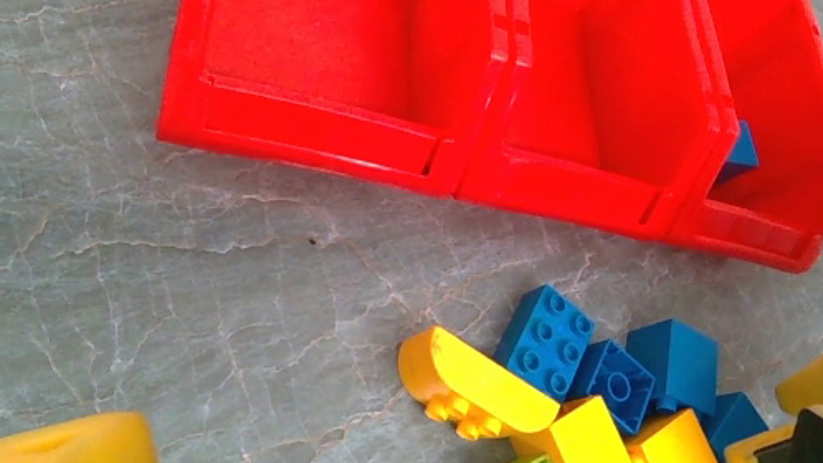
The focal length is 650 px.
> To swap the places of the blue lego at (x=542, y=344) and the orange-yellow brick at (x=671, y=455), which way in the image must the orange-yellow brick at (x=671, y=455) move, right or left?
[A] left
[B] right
[A]
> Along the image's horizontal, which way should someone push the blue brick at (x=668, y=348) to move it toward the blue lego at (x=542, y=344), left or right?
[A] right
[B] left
[B]
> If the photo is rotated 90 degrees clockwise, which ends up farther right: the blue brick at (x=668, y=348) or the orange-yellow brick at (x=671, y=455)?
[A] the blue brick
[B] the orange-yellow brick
[A]
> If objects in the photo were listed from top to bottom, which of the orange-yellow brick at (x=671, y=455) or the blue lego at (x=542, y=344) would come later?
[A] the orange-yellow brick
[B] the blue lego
[A]
